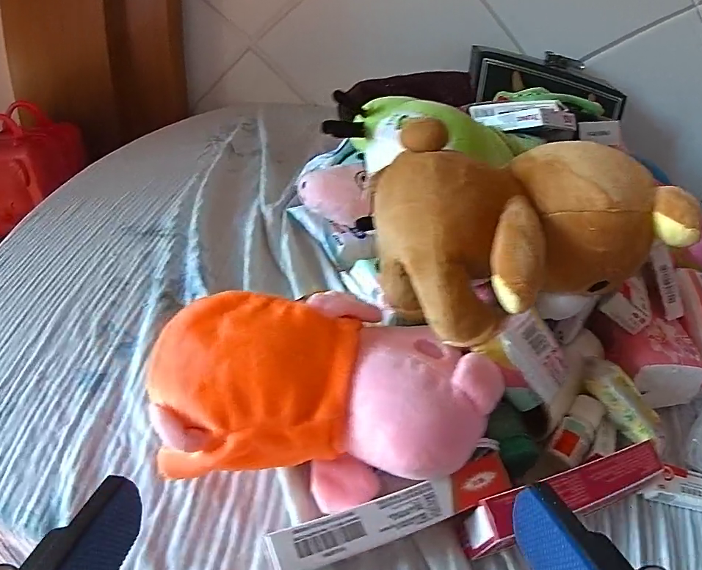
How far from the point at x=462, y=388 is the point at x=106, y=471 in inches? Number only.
8.7

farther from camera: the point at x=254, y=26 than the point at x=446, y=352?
yes

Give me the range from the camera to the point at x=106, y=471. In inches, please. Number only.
9.3

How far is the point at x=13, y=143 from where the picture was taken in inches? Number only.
23.4

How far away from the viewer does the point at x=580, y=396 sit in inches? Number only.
11.1

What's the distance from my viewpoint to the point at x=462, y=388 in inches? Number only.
8.4

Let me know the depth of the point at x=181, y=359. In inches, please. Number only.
8.3

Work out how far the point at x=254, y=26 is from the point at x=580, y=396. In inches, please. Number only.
32.6

